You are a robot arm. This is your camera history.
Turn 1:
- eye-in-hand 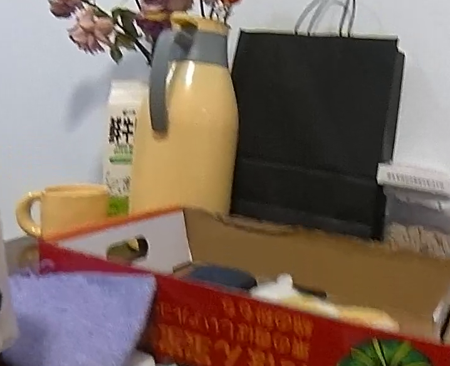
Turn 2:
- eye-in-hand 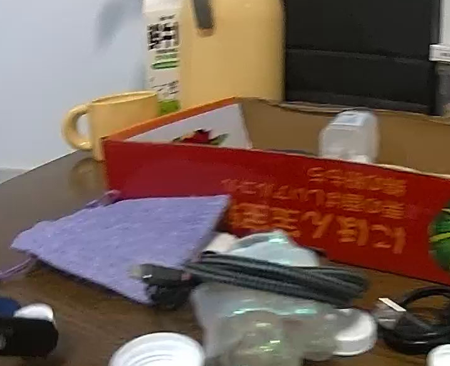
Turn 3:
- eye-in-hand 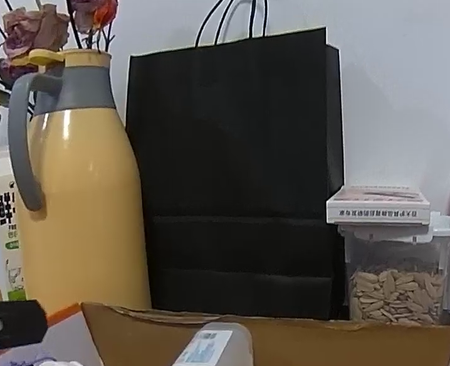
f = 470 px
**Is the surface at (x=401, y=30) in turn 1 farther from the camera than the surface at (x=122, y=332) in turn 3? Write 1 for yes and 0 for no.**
1

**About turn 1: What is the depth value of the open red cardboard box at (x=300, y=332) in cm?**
Roughly 26.0 cm

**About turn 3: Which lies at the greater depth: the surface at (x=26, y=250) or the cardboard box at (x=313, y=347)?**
The surface at (x=26, y=250)

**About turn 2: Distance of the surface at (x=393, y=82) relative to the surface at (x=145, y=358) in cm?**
Roughly 52.6 cm

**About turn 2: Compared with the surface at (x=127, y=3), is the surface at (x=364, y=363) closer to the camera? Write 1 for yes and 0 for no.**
1

